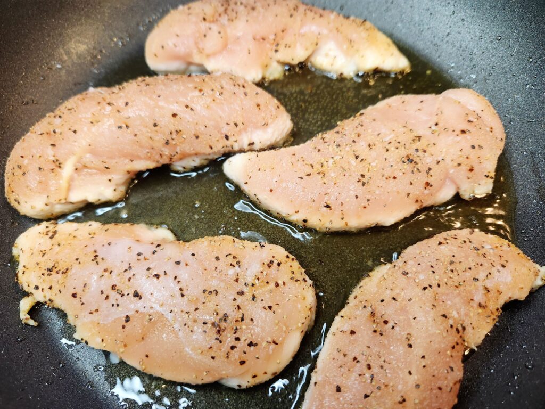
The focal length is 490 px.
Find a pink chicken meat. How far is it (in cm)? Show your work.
Location: (171, 298)
Edges: (20, 263), (305, 331)
Apparent size = √((305 − 20)² + (331 − 263)²) = 293 px
Physical size ≈ 14.5 cm
Depth = focal length × physical size ÷ apparent size = 490 × 14.5 ÷ 293 = 24.2 cm
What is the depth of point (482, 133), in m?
0.270
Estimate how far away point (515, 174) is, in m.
0.285
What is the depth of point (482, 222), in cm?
27.6
